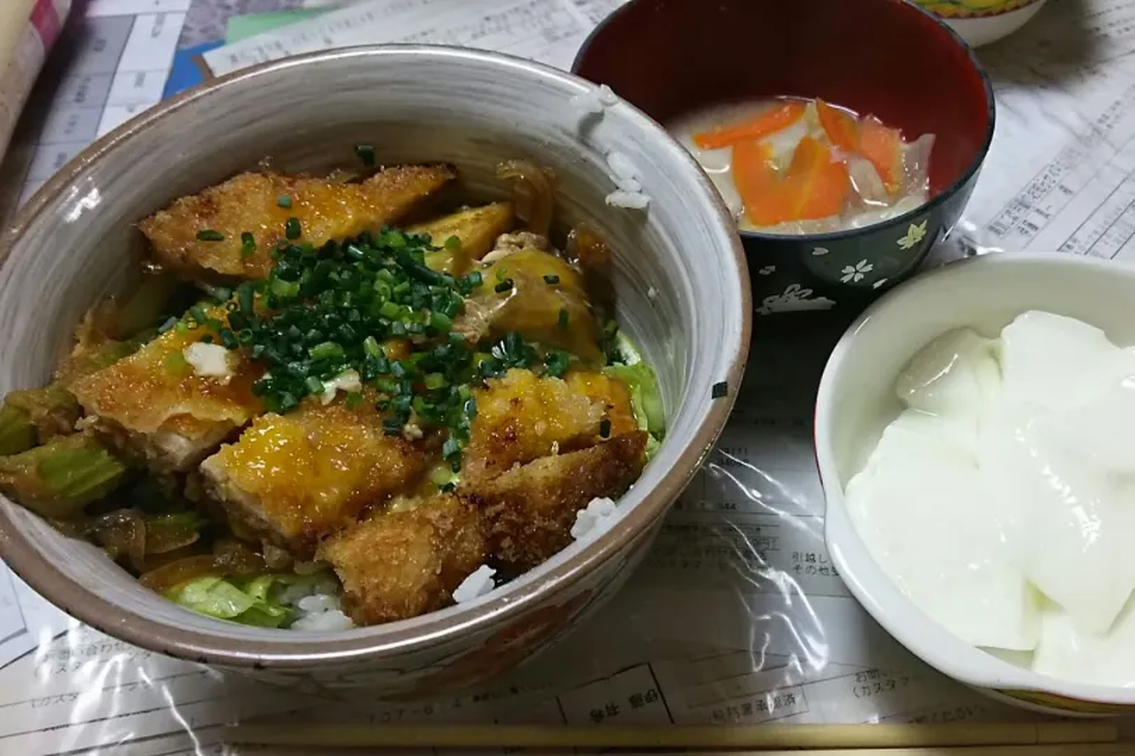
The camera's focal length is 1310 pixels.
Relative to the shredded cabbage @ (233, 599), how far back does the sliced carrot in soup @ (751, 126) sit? 13.0 centimeters
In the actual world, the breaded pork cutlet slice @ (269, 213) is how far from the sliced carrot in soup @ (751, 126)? 16.0 centimeters
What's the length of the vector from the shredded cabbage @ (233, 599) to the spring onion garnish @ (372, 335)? 6.4 centimeters
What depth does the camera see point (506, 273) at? 30.9 centimeters
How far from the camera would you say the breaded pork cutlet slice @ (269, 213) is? 30.3 centimeters
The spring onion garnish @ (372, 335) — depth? 29.4 centimeters
